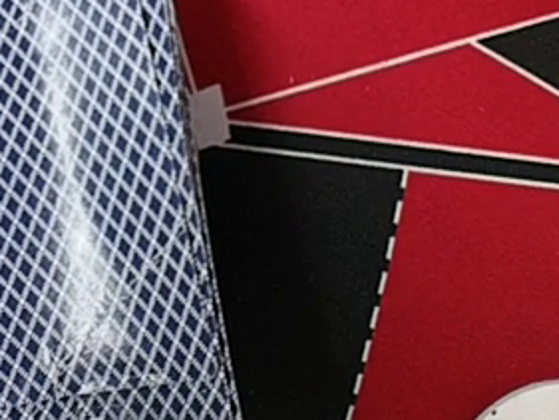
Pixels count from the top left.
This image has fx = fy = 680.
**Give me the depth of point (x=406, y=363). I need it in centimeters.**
Relative to the camera, point (x=406, y=363) sits at a depth of 14.3 centimeters.

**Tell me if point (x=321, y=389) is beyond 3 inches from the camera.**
Yes.

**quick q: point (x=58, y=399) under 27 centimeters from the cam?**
Yes.

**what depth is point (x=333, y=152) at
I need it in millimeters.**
Point (x=333, y=152) appears at a camera distance of 142 millimeters.

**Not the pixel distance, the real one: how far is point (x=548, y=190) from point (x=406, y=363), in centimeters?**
distance from point (x=548, y=190) to point (x=406, y=363) is roughly 4.7 centimeters

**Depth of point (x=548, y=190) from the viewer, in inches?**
From the viewpoint of this photo, point (x=548, y=190) is 5.4 inches away.

